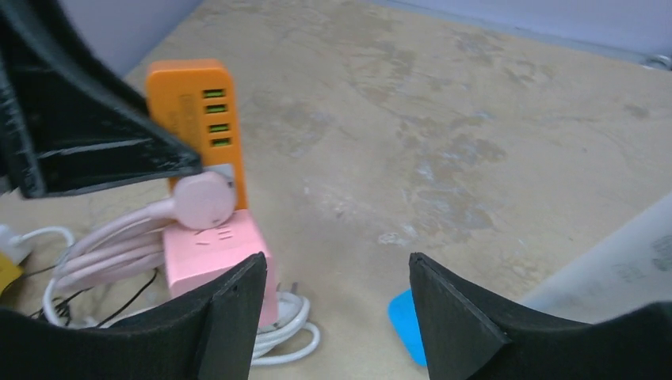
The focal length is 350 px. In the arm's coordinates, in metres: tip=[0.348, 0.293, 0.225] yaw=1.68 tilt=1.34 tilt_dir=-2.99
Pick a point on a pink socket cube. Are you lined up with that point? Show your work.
Pink socket cube: pixel (206, 251)
Where the gripper would land if it went straight down: (384, 329)
Offset right in the picture ≈ -0.088 m
Offset up in the picture ≈ 0.023 m
Picture right, in the arm's axes = (cos(yaw), sin(yaw)) = (cos(1.68), sin(1.68)) = (-0.109, 0.994)
Picture up, in the arm's axes = (-sin(yaw), cos(yaw)) = (-0.994, -0.109)
Move = offset right × picture right + offset up × picture up = -0.088 × (-0.109, 0.994) + 0.023 × (-0.994, -0.109) = (-0.013, -0.090) m
Goal = tip + move = (0.348, 0.293) + (-0.013, -0.090) = (0.335, 0.203) m
Length of the move = √((-0.013)² + (-0.090)²) = 0.091 m
Lined up (within 0.02 m)? 0.091 ≥ 0.02, so no
